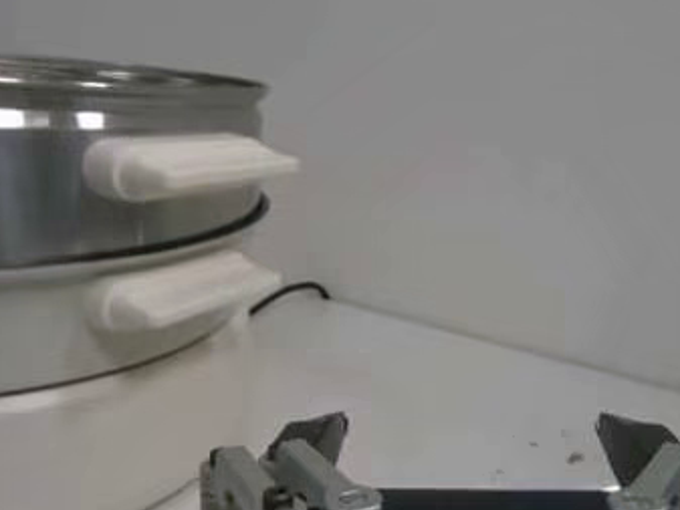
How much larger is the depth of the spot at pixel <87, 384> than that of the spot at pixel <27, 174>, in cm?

4.3

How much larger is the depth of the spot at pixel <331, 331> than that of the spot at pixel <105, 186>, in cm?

33.8

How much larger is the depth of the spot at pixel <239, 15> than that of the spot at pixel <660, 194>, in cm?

19.4

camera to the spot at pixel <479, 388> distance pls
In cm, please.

52.0

